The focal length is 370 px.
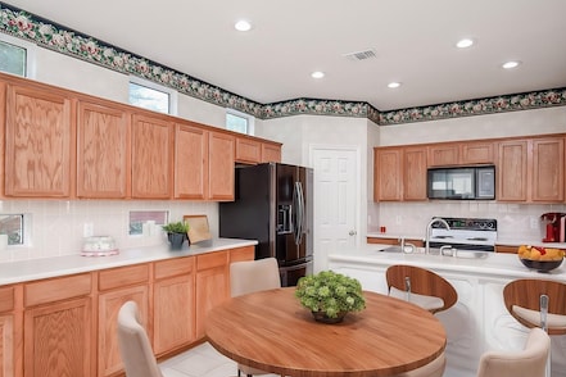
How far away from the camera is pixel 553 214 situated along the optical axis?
4.49 metres

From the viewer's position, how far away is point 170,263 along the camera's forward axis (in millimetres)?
3082

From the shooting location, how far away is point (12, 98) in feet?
7.75

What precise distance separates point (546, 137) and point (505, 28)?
2013 mm

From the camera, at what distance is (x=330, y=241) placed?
497 cm

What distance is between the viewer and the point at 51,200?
281 cm

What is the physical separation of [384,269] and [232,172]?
198cm

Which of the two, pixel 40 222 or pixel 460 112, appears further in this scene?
pixel 460 112

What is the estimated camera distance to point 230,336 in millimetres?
1497

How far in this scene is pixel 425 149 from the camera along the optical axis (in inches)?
201

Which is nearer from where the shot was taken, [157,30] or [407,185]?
[157,30]

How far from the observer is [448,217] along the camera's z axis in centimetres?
515

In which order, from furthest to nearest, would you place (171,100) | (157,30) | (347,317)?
(171,100) → (157,30) → (347,317)

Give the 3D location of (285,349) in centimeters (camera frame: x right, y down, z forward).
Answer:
(1, 61, 137)

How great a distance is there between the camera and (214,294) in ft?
11.6

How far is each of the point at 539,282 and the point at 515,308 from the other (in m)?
0.25

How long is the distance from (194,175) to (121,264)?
50.0 inches

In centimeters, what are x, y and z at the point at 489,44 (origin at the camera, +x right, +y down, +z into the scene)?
(178, -124, 330)

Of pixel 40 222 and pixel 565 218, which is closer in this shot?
pixel 40 222

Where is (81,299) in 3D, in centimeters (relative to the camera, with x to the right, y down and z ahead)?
(-135, 75, 243)

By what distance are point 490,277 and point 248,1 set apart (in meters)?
2.55

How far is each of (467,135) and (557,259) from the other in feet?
9.78

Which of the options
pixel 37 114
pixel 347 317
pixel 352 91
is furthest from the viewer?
pixel 352 91
